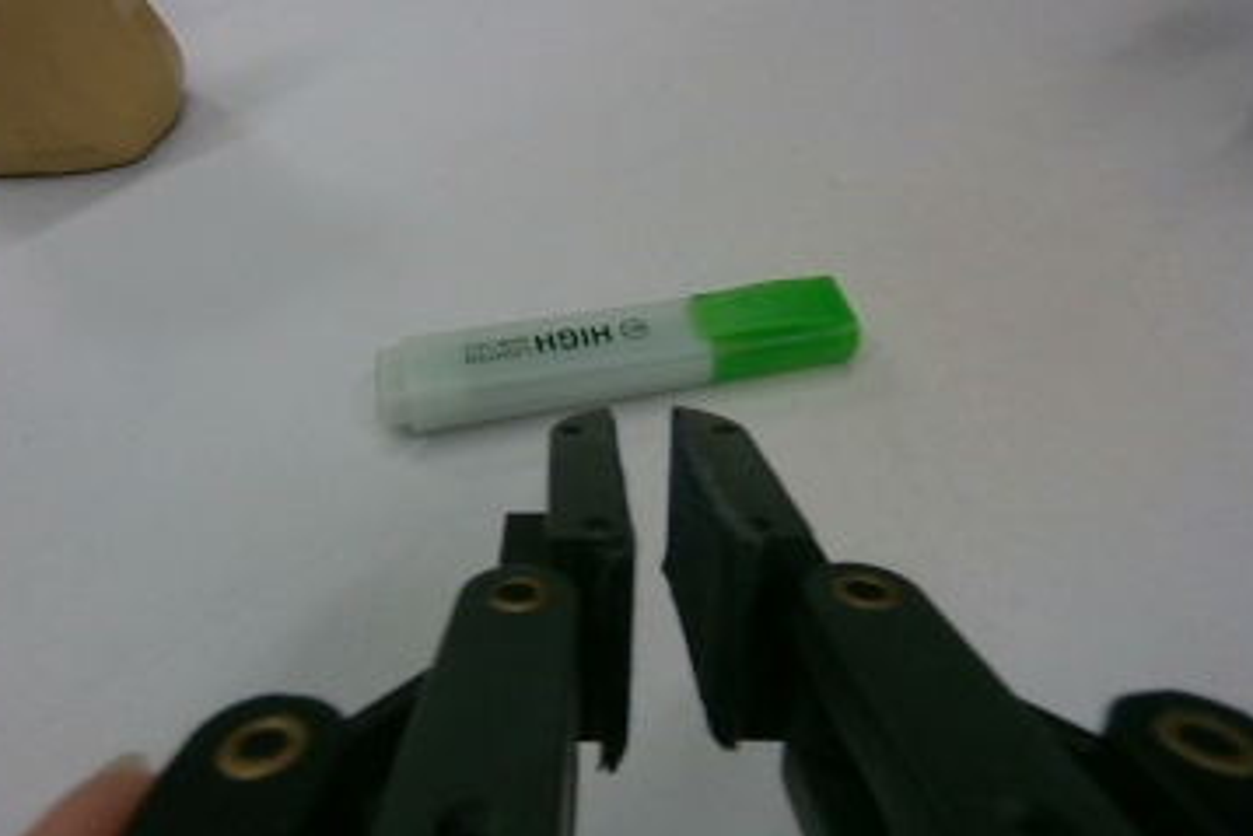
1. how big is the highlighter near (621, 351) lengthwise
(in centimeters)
roughly 12.7 centimeters
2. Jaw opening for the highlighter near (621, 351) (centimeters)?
roughly 2.4 centimeters
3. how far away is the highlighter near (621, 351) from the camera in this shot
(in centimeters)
roughly 19.7 centimeters
